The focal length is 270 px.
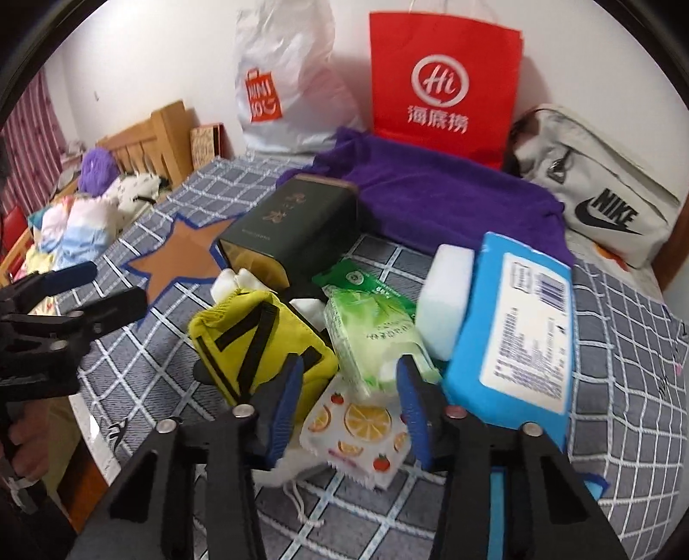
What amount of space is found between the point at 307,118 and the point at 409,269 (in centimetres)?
30.8

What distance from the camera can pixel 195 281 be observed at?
0.247m

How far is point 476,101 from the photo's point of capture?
0.274 m

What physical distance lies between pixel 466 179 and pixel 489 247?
8.85 inches

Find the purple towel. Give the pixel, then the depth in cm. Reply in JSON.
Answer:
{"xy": [452, 198], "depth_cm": 32.6}

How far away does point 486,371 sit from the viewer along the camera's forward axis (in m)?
0.127

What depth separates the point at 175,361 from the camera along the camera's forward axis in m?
0.189

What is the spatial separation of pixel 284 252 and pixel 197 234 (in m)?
0.197

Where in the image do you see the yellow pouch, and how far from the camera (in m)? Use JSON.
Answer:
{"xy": [259, 340], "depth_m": 0.166}

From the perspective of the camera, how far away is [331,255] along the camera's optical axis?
23.9 cm

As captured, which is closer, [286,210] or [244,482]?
[244,482]

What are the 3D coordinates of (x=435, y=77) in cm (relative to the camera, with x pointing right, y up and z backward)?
(12.3, 31.3, -27.5)

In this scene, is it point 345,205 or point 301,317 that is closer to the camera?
point 301,317

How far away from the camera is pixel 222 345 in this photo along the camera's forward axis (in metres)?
0.164

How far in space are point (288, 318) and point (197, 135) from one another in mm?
877

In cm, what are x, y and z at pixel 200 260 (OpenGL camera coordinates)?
(-17.2, 3.8, -26.8)

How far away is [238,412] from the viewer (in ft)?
0.240

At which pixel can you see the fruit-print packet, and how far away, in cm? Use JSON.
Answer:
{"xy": [358, 435], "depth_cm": 13.4}

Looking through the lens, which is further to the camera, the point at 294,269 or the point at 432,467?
the point at 294,269

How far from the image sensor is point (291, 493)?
0.433ft
